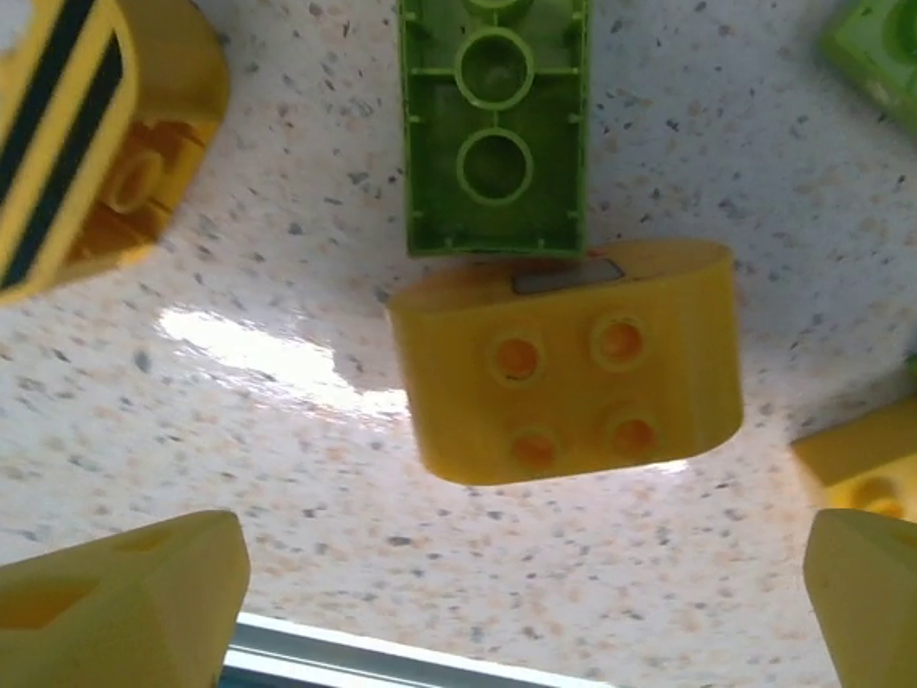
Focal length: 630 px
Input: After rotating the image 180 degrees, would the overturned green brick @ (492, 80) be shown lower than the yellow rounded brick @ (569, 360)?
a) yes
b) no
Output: a) yes
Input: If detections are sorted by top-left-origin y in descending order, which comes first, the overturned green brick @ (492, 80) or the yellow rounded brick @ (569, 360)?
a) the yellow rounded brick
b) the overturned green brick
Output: a) the yellow rounded brick
